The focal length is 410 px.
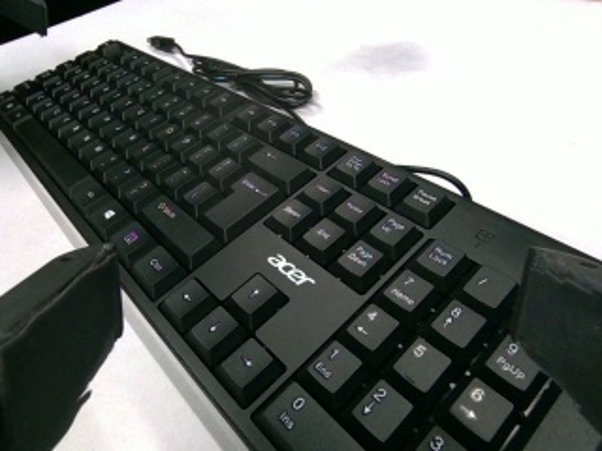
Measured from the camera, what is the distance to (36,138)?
0.861 feet

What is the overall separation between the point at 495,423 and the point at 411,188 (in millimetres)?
99

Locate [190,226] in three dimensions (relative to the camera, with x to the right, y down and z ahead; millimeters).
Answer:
(-50, 0, 184)

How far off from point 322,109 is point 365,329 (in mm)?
175

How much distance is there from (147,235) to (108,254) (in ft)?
0.354

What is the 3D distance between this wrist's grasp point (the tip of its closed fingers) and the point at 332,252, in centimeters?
5.3

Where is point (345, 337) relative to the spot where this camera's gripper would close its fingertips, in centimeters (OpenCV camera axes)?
(1.3, 3.1, 2.7)

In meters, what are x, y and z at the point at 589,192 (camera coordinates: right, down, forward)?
(0.130, -0.015, 0.192)

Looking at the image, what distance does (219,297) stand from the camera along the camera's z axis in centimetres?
15.7

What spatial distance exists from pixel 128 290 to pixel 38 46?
1.374 feet

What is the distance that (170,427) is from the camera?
0.457ft

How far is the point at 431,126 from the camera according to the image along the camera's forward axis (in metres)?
0.245

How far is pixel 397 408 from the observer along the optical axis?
122 mm

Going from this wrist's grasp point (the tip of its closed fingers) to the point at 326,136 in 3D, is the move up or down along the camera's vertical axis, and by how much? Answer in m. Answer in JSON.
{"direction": "up", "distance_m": 0.054}

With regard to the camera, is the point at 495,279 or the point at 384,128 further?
the point at 384,128

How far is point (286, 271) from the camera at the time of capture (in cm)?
16.2

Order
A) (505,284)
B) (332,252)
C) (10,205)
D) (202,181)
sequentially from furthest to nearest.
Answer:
(10,205)
(202,181)
(332,252)
(505,284)

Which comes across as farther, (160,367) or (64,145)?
(64,145)

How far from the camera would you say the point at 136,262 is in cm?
17.3

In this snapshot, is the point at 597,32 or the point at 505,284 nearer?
the point at 505,284

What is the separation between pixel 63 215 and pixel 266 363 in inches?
6.58

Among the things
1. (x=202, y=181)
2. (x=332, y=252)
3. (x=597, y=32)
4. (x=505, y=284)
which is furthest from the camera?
(x=597, y=32)

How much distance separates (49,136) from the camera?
26.1 cm

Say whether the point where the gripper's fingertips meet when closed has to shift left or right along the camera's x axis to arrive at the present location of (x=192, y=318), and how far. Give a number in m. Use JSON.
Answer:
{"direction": "left", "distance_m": 0.042}

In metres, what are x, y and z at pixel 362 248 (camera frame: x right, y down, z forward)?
(0.024, 0.009, 0.162)

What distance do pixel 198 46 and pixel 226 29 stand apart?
38 millimetres

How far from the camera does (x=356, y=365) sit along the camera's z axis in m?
0.131
